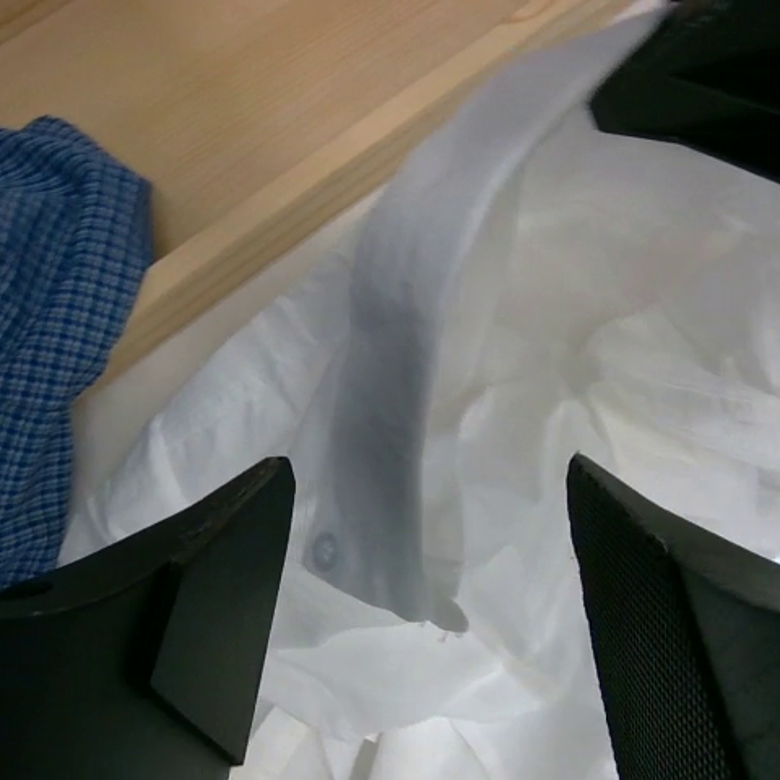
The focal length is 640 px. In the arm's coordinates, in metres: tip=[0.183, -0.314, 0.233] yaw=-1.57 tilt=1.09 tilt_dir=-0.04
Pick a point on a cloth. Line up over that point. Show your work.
Cloth: at (23, 228)
Where the gripper would land: (399, 507)
Offset right in the image ≈ -0.187 m
Offset up in the image ≈ 0.132 m
Image right, in the arm's axes = (cos(yaw), sin(yaw)) = (cos(-1.57), sin(-1.57)) = (0.001, -1.000)
Image up, in the arm's axes = (-sin(yaw), cos(yaw)) = (1.000, 0.001)
Move = offset right × image right + offset up × image up = -0.187 × (0.001, -1.000) + 0.132 × (1.000, 0.001) = (0.132, 0.187) m
New position = tip + move = (0.183, -0.314) + (0.132, 0.187) = (0.315, -0.127) m
Distance to move = √(0.132² + 0.187²) = 0.229 m
Already lined up (within 0.02 m)? 0.229 ≥ 0.02, so no
